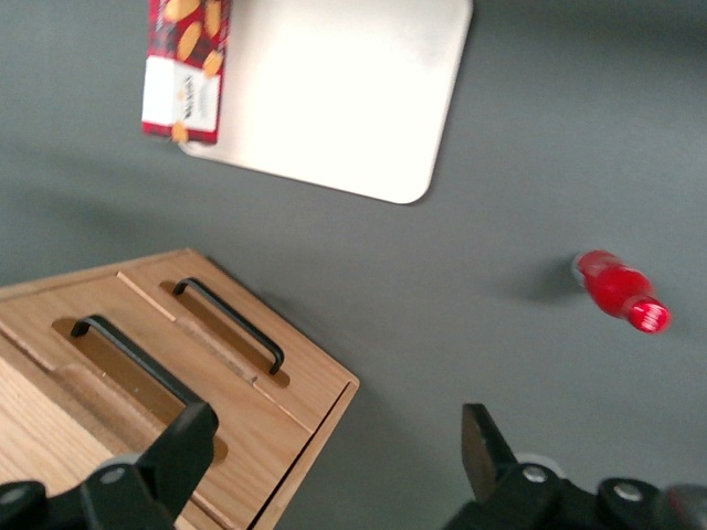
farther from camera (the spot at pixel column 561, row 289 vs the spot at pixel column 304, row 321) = The spot at pixel column 304, row 321
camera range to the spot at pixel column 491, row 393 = 24 in
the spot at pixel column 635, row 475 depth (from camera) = 22 in
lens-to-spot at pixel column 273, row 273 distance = 25 in
